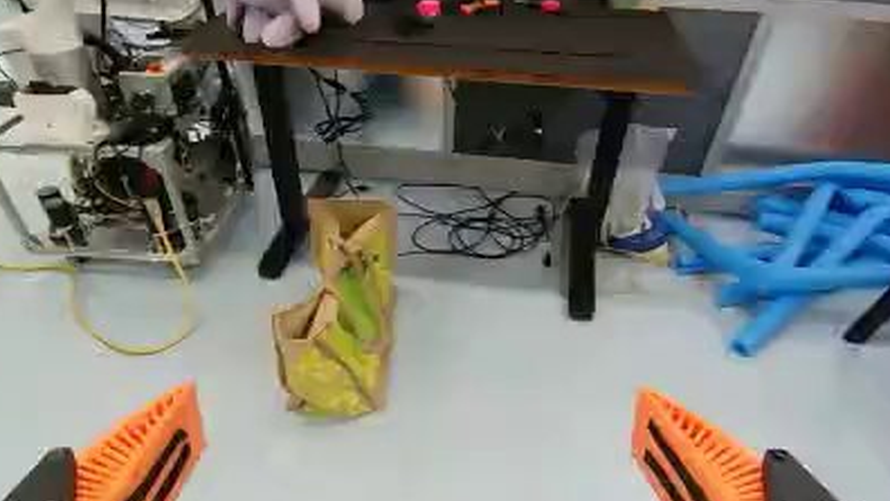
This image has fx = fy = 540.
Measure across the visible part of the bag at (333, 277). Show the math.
Actual span ≈ 49.4 cm
Opposite edges: (333, 198), (333, 416)
Span in pixels = 416 - 198 = 218 px
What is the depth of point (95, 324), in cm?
138.1
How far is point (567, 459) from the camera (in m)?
1.09
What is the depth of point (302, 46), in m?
1.13
